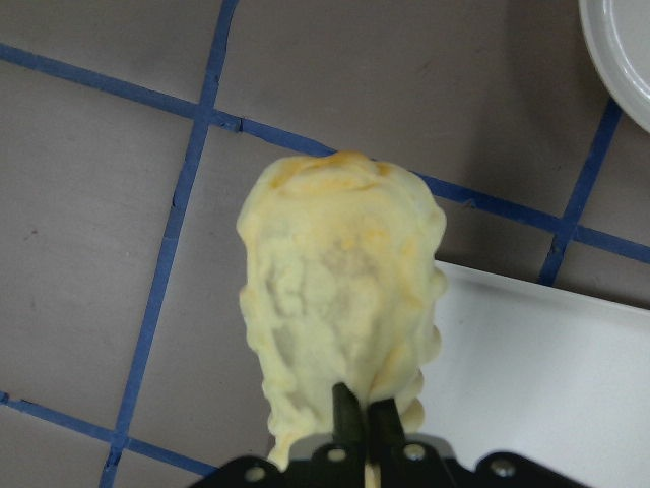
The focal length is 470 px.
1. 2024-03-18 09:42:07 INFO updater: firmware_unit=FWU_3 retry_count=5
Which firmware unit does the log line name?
FWU_3
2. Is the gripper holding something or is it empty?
The gripper is holding a pale yellow, lumpy object between its fingers.
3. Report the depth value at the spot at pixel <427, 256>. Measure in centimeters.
About 14.0 centimeters.
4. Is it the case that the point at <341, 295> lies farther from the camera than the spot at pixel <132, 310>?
No.
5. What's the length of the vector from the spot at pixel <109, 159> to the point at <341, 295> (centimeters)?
About 23.6 centimeters.
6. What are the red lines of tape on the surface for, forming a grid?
The lines are blue, not red; their purpose isn't shown.
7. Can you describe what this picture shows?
A black gripper holds a lumpy, pale yellow object above a grey-brown surface marked with a grid of blue lines, with a flat white item and the edge of a round white dish nearby.
